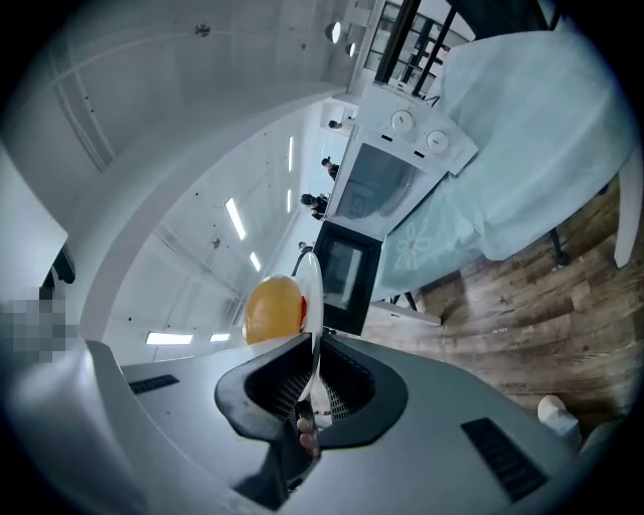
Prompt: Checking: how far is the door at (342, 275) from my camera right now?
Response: about 51.6 centimeters

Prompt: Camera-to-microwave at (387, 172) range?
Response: about 34.2 centimeters

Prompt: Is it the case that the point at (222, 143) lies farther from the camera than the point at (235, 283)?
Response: no

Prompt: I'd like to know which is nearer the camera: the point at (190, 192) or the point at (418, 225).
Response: the point at (418, 225)

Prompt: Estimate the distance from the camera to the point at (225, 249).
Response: about 362.1 centimeters

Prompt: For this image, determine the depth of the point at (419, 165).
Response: about 28.3 centimeters

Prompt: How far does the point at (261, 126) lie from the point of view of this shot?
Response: about 143.7 centimeters

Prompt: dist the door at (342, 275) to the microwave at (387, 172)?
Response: about 34.4 centimeters

